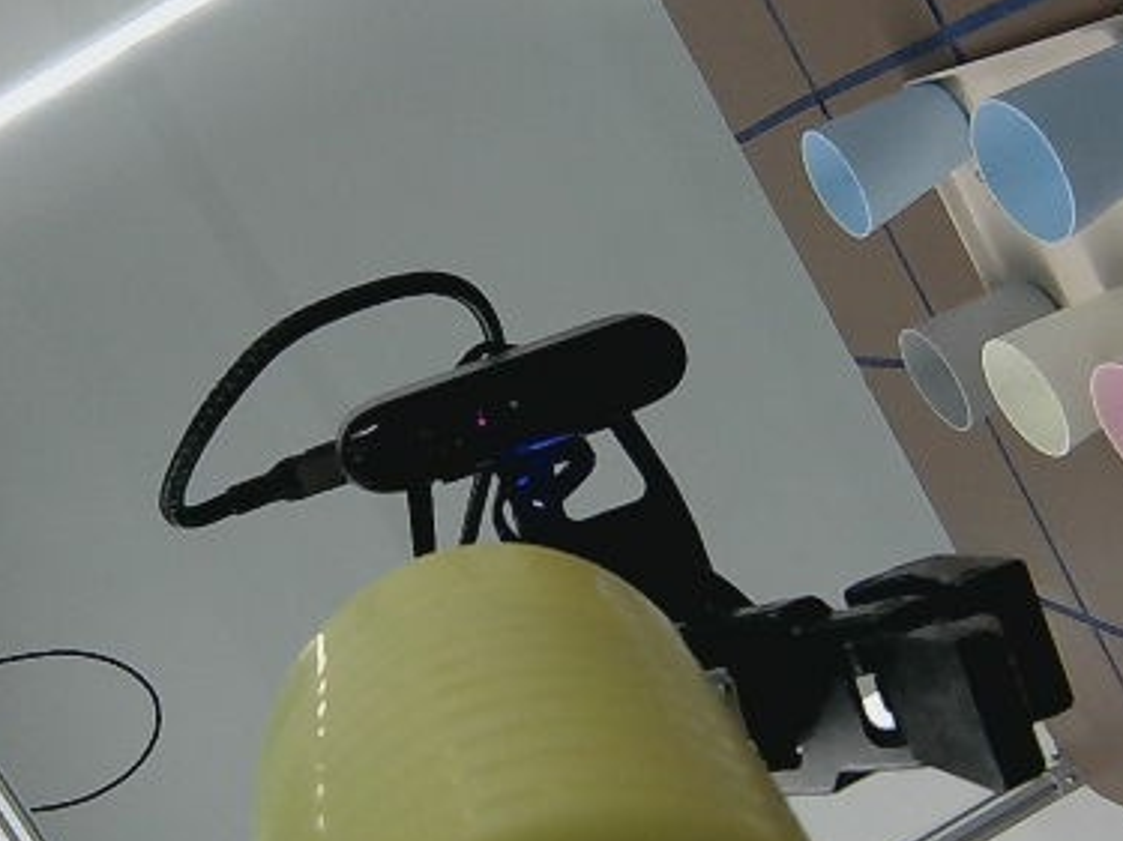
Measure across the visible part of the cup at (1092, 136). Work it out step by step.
Real size ≈ 6.3 cm
Endpoints: (1062, 70), (1119, 196)
Apparent size = √((1119 - 1062)² + (196 - 70)²) = 138 px
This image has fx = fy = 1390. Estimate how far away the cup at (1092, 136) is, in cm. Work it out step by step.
Distance = focal length × real size / apparent size = 1390 × 6.3 / 138 = 63.5 cm
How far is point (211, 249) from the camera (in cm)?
232.1
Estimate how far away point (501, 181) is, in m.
2.357
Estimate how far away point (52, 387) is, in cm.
232.3
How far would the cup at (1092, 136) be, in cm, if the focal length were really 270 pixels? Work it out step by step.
Distance = focal length × real size / apparent size = 270 × 6.3 / 138 = 12.3 cm
